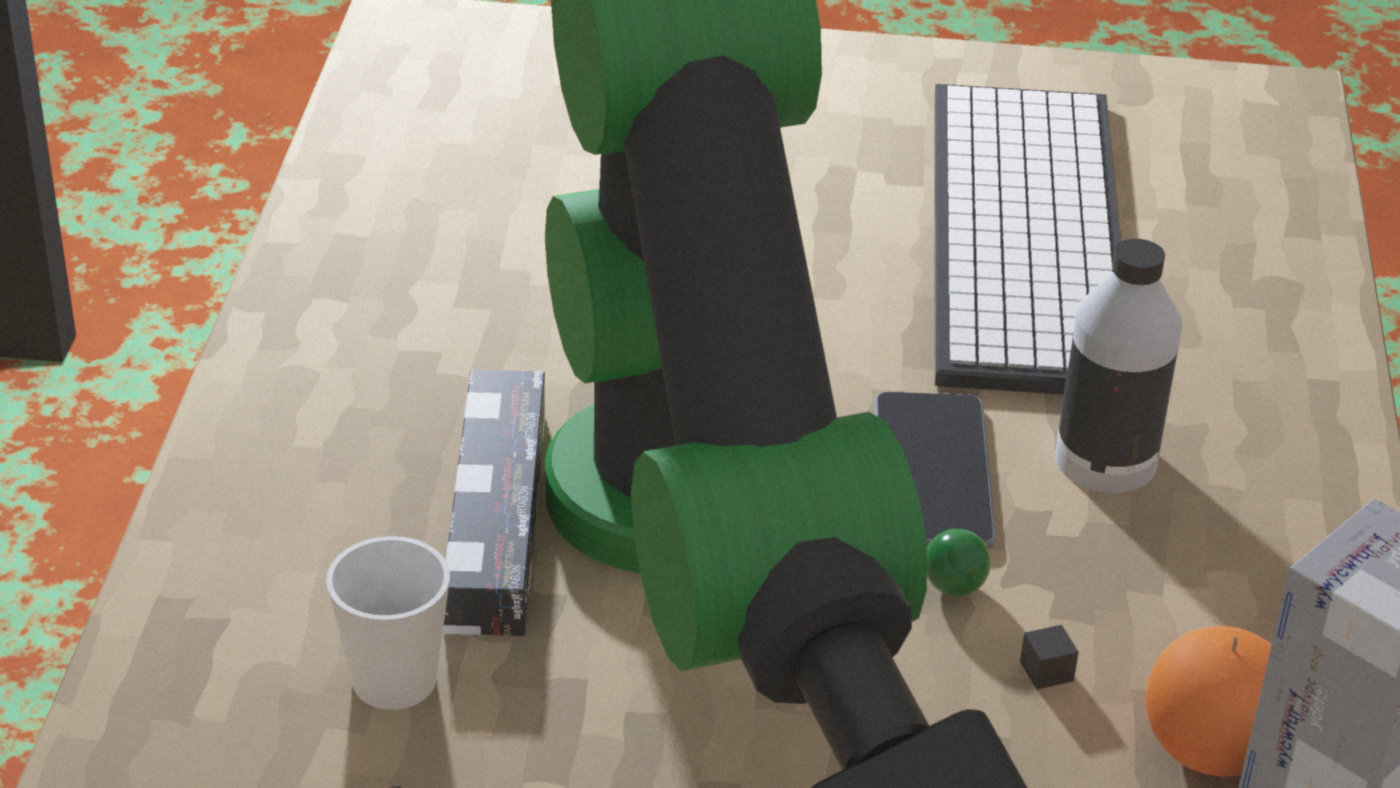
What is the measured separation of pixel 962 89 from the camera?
1960 mm

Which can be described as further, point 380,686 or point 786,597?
point 380,686

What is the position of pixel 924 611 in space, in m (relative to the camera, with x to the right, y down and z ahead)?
(0.132, 0.128, 1.535)

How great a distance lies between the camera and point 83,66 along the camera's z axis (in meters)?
3.137

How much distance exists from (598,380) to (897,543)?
295mm

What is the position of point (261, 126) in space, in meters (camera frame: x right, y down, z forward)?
(-0.513, -0.313, 3.045)

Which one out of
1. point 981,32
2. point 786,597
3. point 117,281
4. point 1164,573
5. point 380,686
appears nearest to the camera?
point 786,597

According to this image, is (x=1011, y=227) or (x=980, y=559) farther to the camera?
(x=1011, y=227)

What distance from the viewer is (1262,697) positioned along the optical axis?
4.364ft

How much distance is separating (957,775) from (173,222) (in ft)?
6.196

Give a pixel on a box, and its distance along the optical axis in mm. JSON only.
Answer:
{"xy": [495, 503], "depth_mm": 1543}

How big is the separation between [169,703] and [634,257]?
0.361m

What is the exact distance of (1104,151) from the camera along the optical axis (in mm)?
1904

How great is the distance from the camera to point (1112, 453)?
1.605 metres

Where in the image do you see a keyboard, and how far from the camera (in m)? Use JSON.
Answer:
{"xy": [1017, 231], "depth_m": 1.816}

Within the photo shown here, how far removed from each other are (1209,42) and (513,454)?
74.87 inches

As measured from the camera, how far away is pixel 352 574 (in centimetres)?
145.1

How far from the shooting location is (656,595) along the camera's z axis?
129.3cm

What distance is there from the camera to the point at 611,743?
1.444 m
